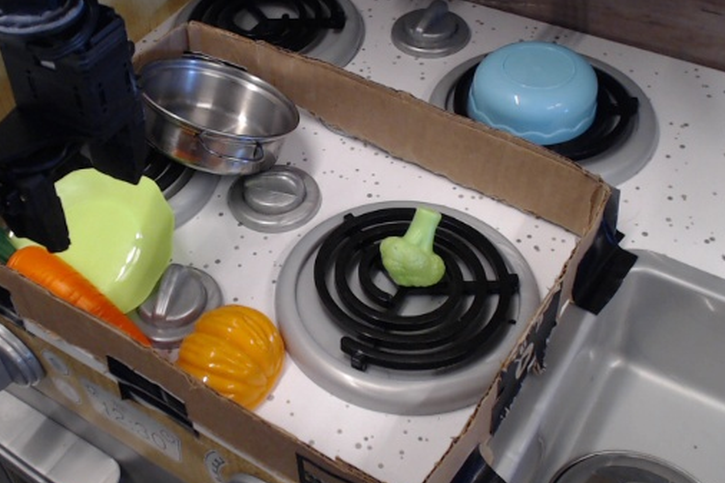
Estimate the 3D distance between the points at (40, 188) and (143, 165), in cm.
7.4
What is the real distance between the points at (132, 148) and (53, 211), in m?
0.057
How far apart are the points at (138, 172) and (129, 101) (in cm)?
7.0
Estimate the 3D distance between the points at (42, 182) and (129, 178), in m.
0.074
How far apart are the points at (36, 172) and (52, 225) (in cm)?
2.8
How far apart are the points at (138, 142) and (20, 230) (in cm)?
6.8
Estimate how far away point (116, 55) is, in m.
0.344
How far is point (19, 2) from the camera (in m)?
0.331
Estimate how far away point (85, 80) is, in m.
0.335
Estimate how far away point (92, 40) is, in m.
0.328
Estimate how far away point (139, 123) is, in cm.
41.1
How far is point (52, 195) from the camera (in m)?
0.371
